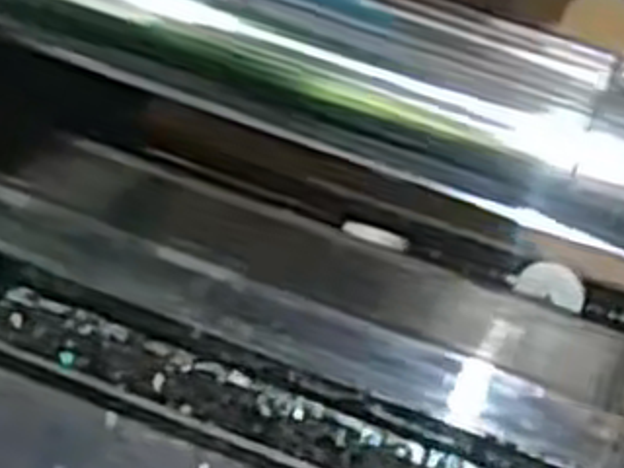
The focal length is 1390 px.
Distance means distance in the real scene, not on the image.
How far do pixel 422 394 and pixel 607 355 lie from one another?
0.077 m

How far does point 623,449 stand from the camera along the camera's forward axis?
1.736 ft

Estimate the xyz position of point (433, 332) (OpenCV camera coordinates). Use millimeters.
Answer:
(49, 40, 560)

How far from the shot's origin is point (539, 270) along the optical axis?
0.591 meters

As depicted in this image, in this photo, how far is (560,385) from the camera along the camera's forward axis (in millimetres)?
544

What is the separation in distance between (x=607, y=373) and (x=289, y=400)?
12.6cm

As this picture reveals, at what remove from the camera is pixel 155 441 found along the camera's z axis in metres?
0.549

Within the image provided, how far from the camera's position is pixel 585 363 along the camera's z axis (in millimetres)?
550

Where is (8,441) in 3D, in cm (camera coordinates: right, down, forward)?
(-11.6, 8.0, 54.7)

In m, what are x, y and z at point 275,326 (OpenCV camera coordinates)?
(-0.014, 0.037, 0.560)

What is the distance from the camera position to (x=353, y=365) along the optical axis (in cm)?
55.3

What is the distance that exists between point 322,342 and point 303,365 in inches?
0.48

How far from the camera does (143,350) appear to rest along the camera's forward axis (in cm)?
56.6

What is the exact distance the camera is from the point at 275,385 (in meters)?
0.553

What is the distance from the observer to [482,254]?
1.957 ft

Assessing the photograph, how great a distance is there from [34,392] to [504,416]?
18.5 centimetres
